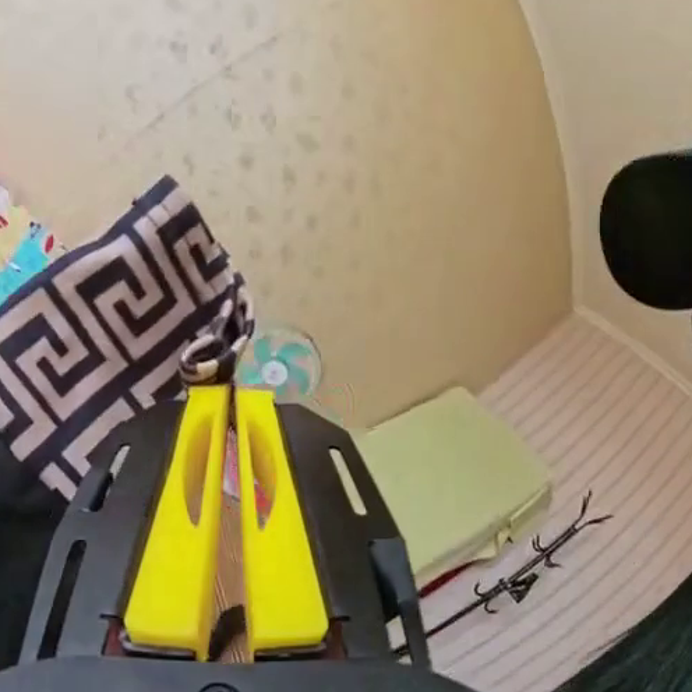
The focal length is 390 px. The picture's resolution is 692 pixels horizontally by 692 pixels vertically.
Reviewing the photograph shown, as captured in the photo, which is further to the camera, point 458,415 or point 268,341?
point 458,415

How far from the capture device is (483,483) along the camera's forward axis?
6.836 feet

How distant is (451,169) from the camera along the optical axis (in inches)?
69.95

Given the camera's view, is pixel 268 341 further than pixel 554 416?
No

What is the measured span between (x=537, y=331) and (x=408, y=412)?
1193 millimetres

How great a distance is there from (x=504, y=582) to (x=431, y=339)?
4.700ft

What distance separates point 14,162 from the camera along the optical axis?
90.0cm

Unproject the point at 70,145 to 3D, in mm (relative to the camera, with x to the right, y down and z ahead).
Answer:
(-837, -696, 984)

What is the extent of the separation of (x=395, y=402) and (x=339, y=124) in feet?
5.296

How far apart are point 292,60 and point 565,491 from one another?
8.360 ft

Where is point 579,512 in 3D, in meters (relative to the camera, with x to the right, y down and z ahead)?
(1.440, 0.901, 2.041)

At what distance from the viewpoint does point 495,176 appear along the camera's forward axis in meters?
1.929

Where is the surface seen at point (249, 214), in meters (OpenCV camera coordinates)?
(-0.348, -0.508, 1.434)

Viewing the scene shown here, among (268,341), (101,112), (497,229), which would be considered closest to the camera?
(101,112)

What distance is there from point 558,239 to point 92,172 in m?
2.593

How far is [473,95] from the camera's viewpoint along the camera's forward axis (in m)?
1.630

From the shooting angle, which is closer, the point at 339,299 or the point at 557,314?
the point at 339,299

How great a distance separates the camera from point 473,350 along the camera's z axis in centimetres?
256.0

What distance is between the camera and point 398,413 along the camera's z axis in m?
2.538

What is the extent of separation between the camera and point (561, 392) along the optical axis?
2567 mm

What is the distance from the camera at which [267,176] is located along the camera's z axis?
139.7 centimetres

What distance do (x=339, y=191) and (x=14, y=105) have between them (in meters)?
1.235

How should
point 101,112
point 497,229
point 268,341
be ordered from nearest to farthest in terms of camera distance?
point 101,112
point 268,341
point 497,229
